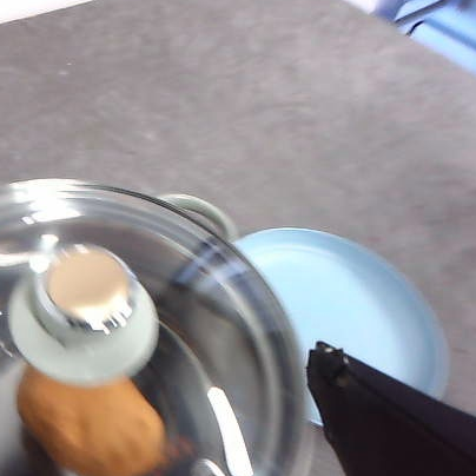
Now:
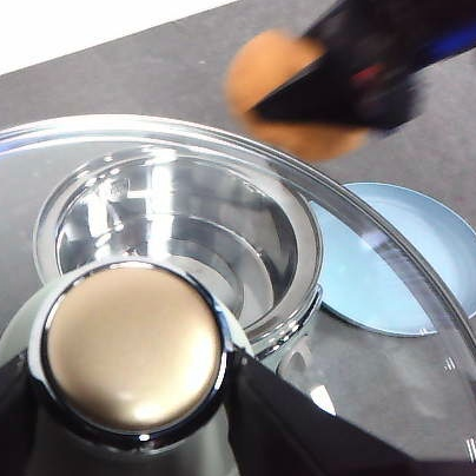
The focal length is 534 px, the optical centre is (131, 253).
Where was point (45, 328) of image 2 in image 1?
moved
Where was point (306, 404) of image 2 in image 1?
on the gripper
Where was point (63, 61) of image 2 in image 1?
out of view
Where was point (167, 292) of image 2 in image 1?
moved
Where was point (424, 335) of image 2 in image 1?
hidden
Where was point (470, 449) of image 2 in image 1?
out of view
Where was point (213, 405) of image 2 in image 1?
on the gripper
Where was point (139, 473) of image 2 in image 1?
moved
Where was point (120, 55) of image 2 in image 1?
out of view
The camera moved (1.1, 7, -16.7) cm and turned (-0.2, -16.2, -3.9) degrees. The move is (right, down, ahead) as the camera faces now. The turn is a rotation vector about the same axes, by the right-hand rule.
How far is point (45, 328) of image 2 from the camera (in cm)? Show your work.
In image 1: it moved, so can't triangulate
Estimated depth ≈ 11.0 cm
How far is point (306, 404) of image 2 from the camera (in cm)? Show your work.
In image 1: it moves with the camera, so can't triangulate
Estimated depth ≈ 9.8 cm
